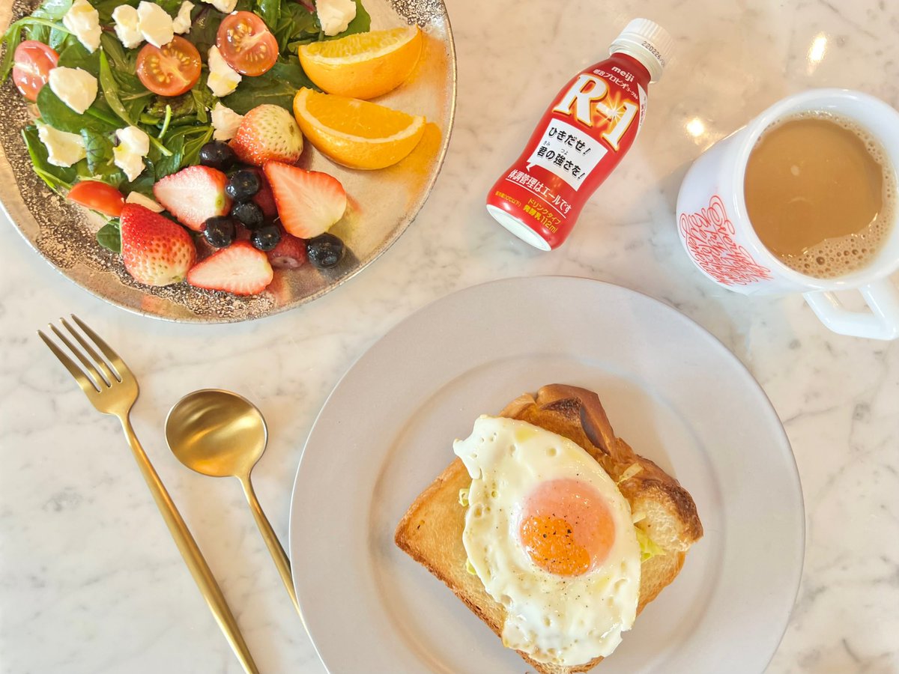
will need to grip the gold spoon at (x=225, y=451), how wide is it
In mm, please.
37 millimetres
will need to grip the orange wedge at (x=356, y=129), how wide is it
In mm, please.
29 millimetres
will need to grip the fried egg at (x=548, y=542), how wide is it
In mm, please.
70 millimetres
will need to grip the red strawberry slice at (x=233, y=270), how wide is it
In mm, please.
21 millimetres
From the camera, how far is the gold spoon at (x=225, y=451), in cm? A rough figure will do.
39 centimetres
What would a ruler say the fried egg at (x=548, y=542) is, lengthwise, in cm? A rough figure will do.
11 centimetres
